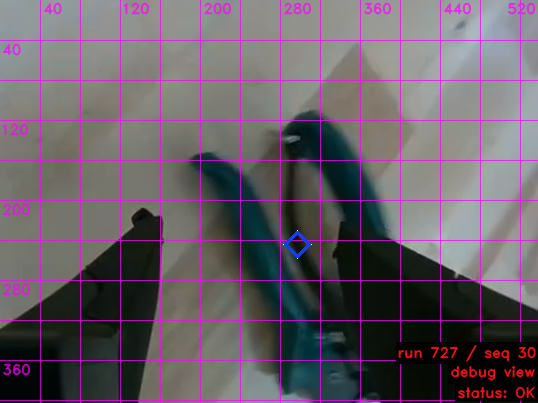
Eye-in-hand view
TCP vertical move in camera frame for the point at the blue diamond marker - Down
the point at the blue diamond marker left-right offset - 1.4 centimeters to the right
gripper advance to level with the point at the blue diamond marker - 3.8 centimeters
